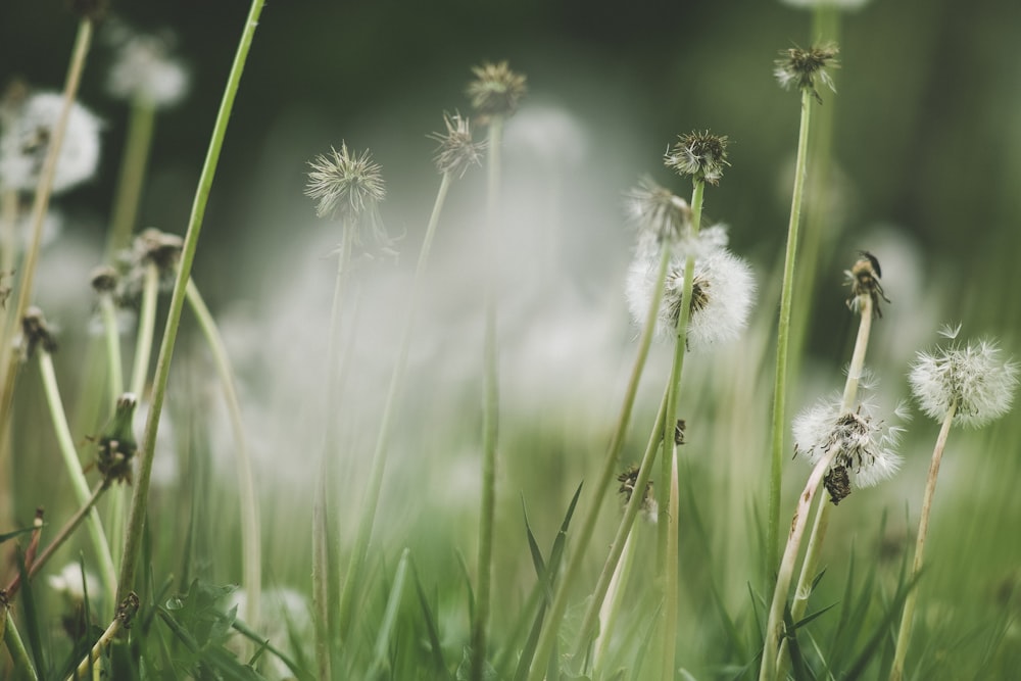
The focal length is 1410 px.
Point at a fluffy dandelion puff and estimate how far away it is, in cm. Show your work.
Location: (707, 292)
Edges: (627, 289), (752, 294)
Size in the image = sqrt((752 - 627)**2 + (294 - 289)**2) = 125 px
Physical size ~ 4.1 cm
Depth = focal length * physical size / size in the image = 1410 * 4.1 / 125 = 46.2 cm
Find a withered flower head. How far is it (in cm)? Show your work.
Location: (118, 442)
Edges: (109, 484), (128, 392)
Size in the image = sqrt((128 - 109)**2 + (484 - 392)**2) = 94 px
Physical size ~ 3.1 cm
Depth = focal length * physical size / size in the image = 1410 * 3.1 / 94 = 46.5 cm
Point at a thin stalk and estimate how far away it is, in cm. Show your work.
Location: (782, 341)
Edges: (766, 570), (807, 88)
Size in the image = sqrt((807 - 766)**2 + (570 - 88)**2) = 484 px
Physical size ~ 15.0 cm
Depth = focal length * physical size / size in the image = 1410 * 15.0 / 484 = 43.7 cm
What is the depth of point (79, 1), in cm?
59.6
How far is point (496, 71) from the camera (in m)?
0.416
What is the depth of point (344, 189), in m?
0.440
